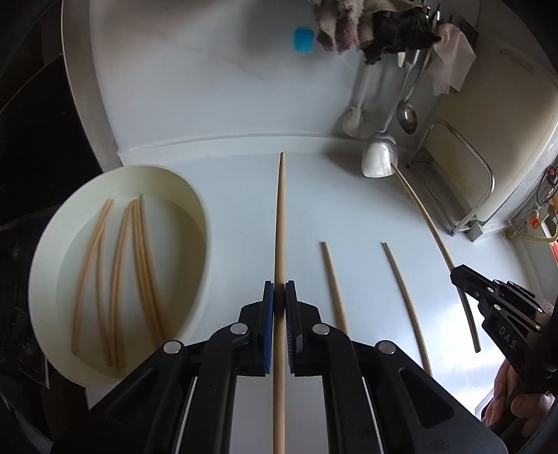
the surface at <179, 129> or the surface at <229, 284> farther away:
the surface at <179, 129>
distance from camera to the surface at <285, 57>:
26 cm
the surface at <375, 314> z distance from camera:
25 cm
